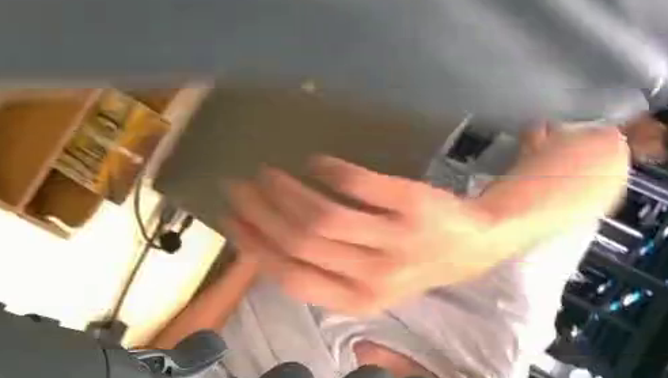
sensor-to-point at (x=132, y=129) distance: 312 mm
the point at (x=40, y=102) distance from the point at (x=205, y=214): 204 mm
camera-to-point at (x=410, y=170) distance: 407 mm
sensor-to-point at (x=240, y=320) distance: 679 mm
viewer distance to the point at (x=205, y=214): 474 mm
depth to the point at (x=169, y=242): 568 mm
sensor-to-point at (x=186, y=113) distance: 515 mm
